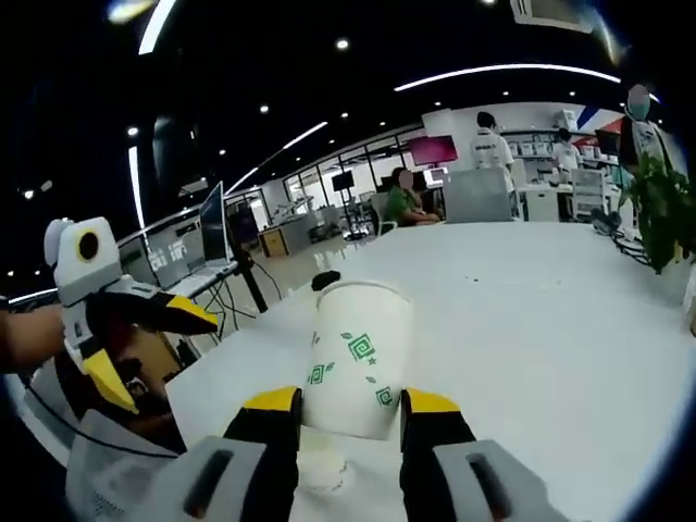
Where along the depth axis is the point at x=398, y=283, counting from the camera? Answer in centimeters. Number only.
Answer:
57.3
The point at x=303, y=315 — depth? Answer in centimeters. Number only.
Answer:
54.8
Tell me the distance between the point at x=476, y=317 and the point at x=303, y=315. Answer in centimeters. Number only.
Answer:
38.6
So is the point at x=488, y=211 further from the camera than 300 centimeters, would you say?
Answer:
no
